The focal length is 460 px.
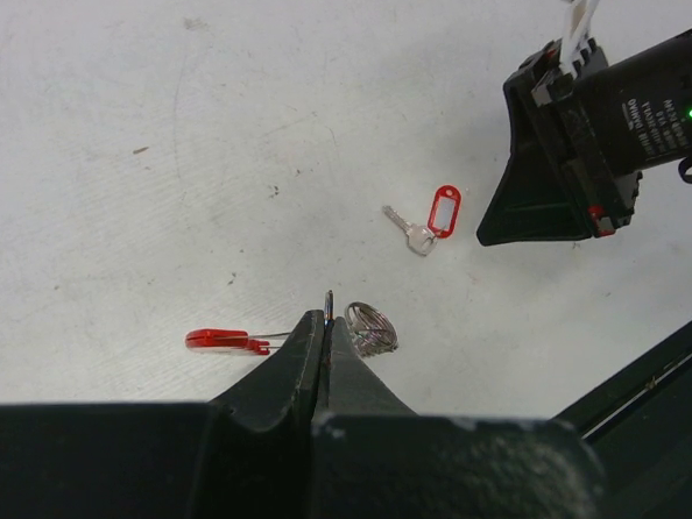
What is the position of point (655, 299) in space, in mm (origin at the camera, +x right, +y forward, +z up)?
(272, 402, -35)

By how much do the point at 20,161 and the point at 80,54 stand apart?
0.348ft

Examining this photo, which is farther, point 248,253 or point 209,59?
point 209,59

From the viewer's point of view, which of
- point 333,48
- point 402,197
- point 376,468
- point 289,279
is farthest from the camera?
point 333,48

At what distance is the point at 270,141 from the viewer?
1.269 feet

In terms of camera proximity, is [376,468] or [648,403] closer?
[376,468]

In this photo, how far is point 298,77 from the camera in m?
0.408

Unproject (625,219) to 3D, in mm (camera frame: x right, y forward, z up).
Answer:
(148, 244, 21)

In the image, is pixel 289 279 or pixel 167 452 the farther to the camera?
pixel 289 279

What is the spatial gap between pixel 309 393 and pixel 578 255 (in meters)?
0.381

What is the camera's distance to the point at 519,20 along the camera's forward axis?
464 millimetres

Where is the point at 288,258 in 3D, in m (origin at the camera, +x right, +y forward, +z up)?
(-0.045, 0.361, 0.000)

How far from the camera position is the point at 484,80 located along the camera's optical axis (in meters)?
0.436

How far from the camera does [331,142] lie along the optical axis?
395mm

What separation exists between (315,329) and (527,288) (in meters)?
0.305

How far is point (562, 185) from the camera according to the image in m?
0.250

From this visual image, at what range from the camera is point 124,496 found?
0.029 m

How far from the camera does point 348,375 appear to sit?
92mm

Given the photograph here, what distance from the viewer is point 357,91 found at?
1.354 feet

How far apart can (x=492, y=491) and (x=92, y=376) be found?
350 millimetres

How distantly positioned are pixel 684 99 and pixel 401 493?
0.243 meters

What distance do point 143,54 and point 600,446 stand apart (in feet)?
1.634

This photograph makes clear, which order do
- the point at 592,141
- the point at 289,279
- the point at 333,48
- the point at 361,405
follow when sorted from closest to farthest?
the point at 361,405, the point at 592,141, the point at 289,279, the point at 333,48
